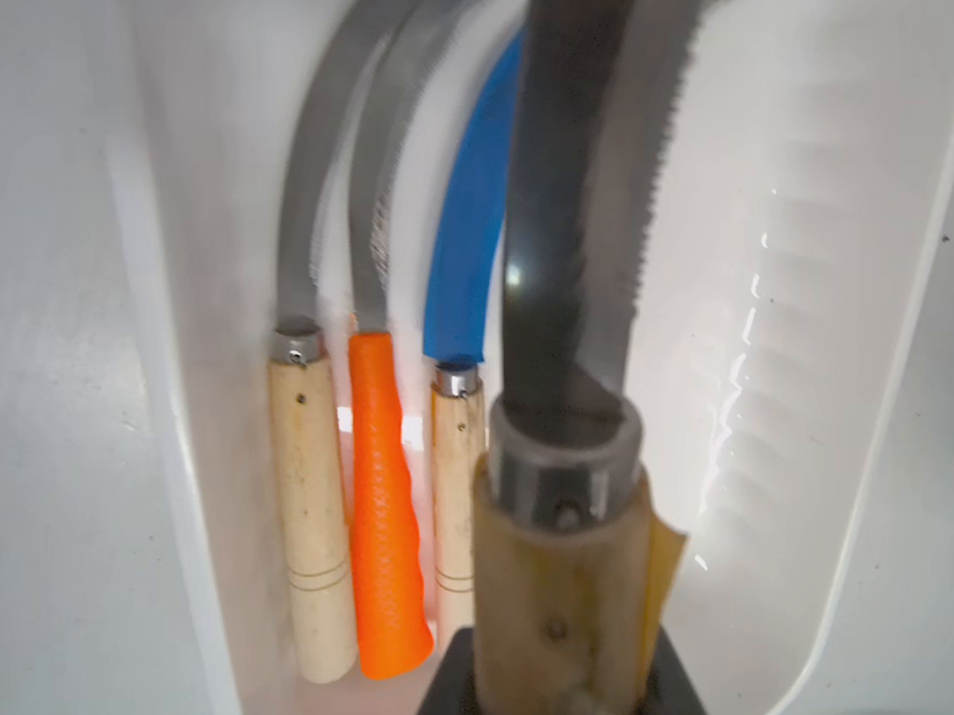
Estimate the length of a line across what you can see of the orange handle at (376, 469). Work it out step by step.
Actual size ~ 14.8 cm
Endpoints: (361, 334), (399, 675)
Size in the image = sqrt((399 - 361)**2 + (675 - 334)**2) = 343 px
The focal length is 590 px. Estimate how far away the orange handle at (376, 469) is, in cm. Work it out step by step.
Depth = focal length * actual size / size in the image = 590 * 14.8 / 343 = 25.5 cm
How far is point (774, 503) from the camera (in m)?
0.291
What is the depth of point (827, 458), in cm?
26.2
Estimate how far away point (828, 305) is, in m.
0.256
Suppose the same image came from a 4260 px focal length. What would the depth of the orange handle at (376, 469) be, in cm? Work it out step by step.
Depth = focal length * actual size / size in the image = 4260 * 14.8 / 343 = 183.8 cm
